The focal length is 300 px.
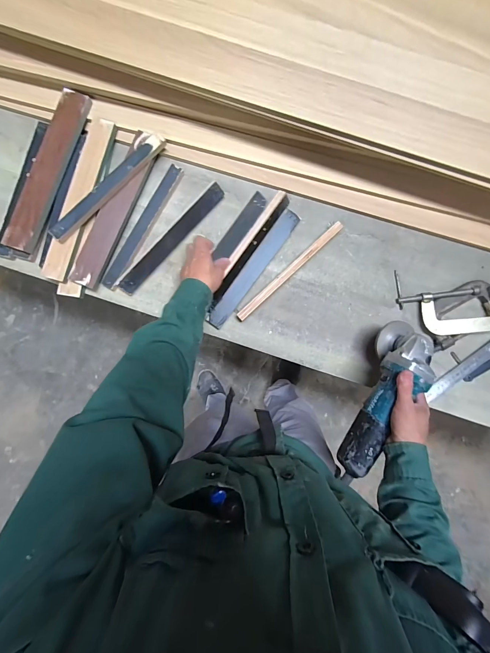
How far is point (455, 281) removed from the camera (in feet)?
2.08

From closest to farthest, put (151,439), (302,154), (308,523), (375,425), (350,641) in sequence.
1. (350,641)
2. (308,523)
3. (151,439)
4. (375,425)
5. (302,154)

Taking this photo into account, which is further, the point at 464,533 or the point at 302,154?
the point at 464,533

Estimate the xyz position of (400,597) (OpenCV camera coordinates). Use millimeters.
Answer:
(123, 213, 240)

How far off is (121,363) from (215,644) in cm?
31.1

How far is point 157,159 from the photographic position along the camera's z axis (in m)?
0.63

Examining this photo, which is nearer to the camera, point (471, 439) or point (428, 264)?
point (428, 264)

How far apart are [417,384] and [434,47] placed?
673 mm

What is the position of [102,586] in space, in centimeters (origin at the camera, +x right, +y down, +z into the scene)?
(-9.5, 17.3, 20.9)

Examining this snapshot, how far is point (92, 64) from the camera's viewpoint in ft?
1.84

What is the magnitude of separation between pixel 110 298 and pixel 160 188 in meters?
0.26

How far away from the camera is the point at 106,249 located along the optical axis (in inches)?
24.05

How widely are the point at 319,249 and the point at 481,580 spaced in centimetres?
163.8

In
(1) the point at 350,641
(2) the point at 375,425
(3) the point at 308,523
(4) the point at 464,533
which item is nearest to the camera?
(1) the point at 350,641

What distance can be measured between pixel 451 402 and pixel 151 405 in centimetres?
61.2

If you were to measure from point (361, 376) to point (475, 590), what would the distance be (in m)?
1.38

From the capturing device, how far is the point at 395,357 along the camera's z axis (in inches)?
20.24

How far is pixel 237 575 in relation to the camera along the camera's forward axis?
0.22 metres

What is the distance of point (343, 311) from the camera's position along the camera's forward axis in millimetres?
639

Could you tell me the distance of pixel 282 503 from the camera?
31.5cm

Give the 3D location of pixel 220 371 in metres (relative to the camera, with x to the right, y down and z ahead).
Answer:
(-0.110, 0.201, 1.358)

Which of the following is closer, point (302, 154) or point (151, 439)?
point (151, 439)

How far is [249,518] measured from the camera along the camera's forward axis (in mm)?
270
